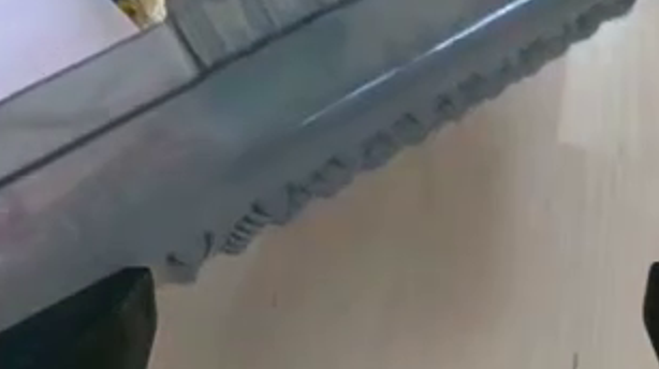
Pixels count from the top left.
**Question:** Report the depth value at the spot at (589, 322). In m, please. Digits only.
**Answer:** 0.235

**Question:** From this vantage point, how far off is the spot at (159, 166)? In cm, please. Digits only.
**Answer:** 11.6

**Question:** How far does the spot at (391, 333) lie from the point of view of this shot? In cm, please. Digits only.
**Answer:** 23.6

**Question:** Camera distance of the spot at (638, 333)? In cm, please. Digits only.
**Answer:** 23.3

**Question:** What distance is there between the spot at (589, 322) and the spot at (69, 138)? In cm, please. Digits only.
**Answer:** 18.6

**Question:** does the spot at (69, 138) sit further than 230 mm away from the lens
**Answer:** no

